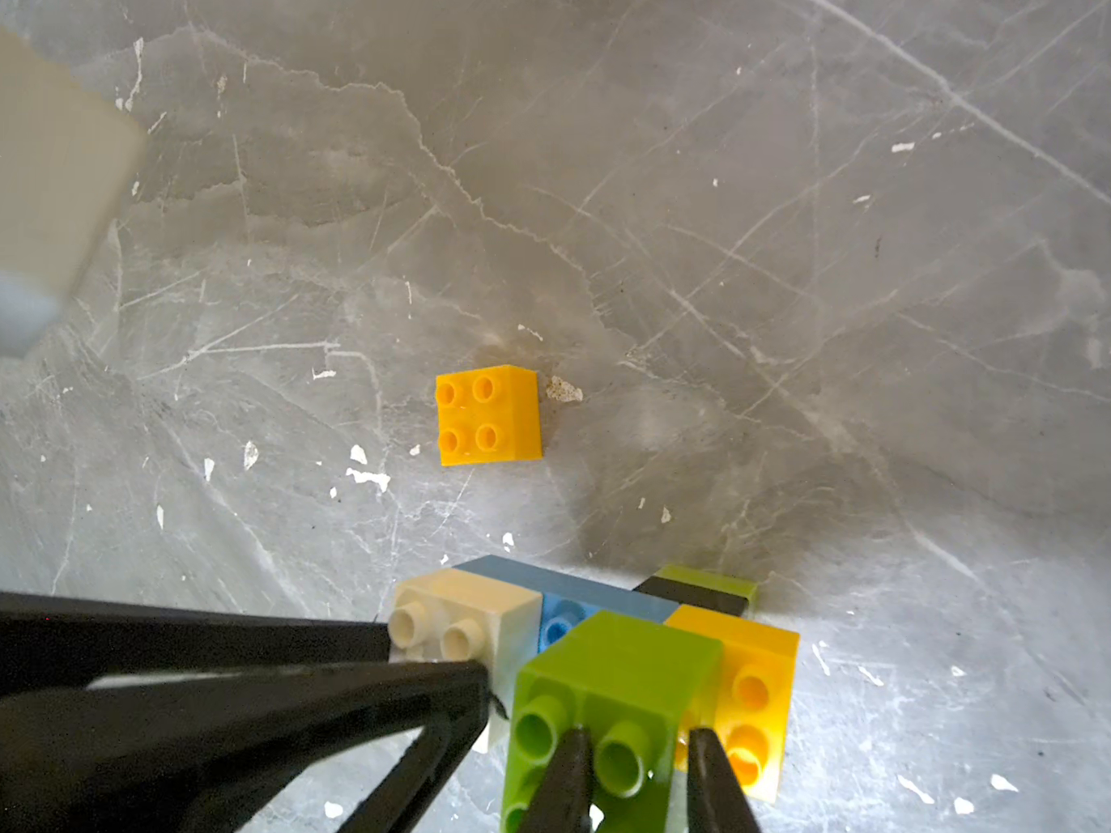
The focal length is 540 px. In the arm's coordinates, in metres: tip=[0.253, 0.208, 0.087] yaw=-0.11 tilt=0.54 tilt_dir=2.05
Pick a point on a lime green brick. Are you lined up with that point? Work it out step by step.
Lime green brick: pixel (686, 575)
Going straight down, the gripper lands at: (637, 755)
Gap right in the image: about -0.009 m, after correcting for the viewing angle (in raw pixels, the point is right of the landing spot)
Gap up in the image: about 0.011 m
Image right, in the arm's axes = (cos(yaw), sin(yaw)) = (cos(-0.11), sin(-0.11)) = (0.994, -0.110)
Image up, in the arm's axes = (-sin(yaw), cos(yaw)) = (0.110, 0.994)
Move = gap right * image right + gap up * image up = -0.009 * (0.994, -0.110) + 0.011 * (0.110, 0.994) = (-0.008, 0.012) m
Goal = tip + move = (0.253, 0.208) + (-0.008, 0.012) = (0.245, 0.220) m
Length of the move = sqrt((-0.008)^2 + 0.012^2) = 0.014 m
Lined up (within 0.02 m)? 0.014 < 0.02, so yes
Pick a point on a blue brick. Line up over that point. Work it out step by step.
Blue brick: pixel (572, 595)
Going straight down, the gripper lands at: (637, 755)
Gap right in the image: about -0.028 m
Gap up in the image: about 0.015 m
Image right, in the arm's axes = (cos(yaw), sin(yaw)) = (cos(-0.11), sin(-0.11)) = (0.994, -0.110)
Image up, in the arm's axes = (-sin(yaw), cos(yaw)) = (0.110, 0.994)
Move = gap right * image right + gap up * image up = -0.028 * (0.994, -0.110) + 0.015 * (0.110, 0.994) = (-0.026, 0.018) m
Goal = tip + move = (0.253, 0.208) + (-0.026, 0.018) = (0.227, 0.226) m
Length of the move = sqrt((-0.026)^2 + 0.018^2) = 0.032 m
Lined up before moving (within 0.02 m)? 0.032 >= 0.02, so no
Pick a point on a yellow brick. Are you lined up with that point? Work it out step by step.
Yellow brick: pixel (491, 430)
Going straight down, the gripper lands at: (637, 755)
Gap right in the image: about -0.072 m
Gap up in the image: about 0.053 m
Image right, in the arm's axes = (cos(yaw), sin(yaw)) = (cos(-0.11), sin(-0.11)) = (0.994, -0.110)
Image up, in the arm's axes = (-sin(yaw), cos(yaw)) = (0.110, 0.994)
Move = gap right * image right + gap up * image up = -0.072 * (0.994, -0.110) + 0.053 * (0.110, 0.994) = (-0.066, 0.061) m
Goal = tip + move = (0.253, 0.208) + (-0.066, 0.061) = (0.187, 0.269) m
Length of the move = sqrt((-0.066)^2 + 0.061^2) = 0.090 m
Lined up (within 0.02 m)? 0.090 >= 0.02, so no
